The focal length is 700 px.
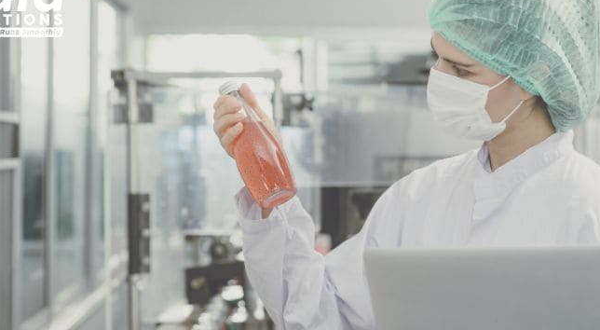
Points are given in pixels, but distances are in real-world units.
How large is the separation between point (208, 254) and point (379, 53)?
6.48 ft

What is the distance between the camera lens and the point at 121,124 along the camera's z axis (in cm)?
230

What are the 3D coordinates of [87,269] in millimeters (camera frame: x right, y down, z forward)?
(-1002, 493, 3298)

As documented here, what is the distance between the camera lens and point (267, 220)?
102 centimetres

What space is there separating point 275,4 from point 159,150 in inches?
71.7

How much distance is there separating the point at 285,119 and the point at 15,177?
962mm

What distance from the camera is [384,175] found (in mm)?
3178

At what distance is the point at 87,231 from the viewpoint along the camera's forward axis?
3293 millimetres

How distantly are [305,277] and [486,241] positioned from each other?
28 cm

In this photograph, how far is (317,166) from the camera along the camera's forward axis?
2866mm

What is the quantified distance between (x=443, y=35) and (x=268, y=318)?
1.49m

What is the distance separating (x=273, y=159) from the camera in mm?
1001

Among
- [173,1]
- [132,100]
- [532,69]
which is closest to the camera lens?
[532,69]

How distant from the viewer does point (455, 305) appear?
0.65m

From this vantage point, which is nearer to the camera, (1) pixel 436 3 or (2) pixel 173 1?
(1) pixel 436 3

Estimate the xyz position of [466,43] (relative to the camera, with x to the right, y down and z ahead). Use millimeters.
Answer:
(249, -182, 1039)

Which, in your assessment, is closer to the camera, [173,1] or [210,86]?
[210,86]

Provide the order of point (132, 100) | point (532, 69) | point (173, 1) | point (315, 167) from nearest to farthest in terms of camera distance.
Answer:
point (532, 69)
point (132, 100)
point (315, 167)
point (173, 1)

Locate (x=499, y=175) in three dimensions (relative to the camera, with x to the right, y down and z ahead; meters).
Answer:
(0.30, 0.02, 1.06)

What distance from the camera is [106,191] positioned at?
7.91ft

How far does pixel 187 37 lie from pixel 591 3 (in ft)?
10.6

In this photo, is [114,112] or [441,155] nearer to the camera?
[114,112]

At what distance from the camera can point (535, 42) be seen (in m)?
1.02
